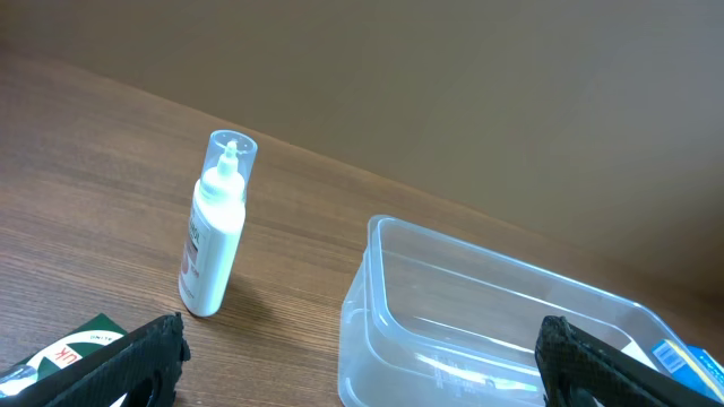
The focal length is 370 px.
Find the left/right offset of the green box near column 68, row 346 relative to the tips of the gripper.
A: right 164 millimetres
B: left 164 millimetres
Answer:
B: left 164 millimetres
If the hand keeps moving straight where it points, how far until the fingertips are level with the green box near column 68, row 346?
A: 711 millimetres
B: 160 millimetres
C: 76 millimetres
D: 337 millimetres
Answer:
C: 76 millimetres
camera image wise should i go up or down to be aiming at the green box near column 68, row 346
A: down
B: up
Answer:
A: down
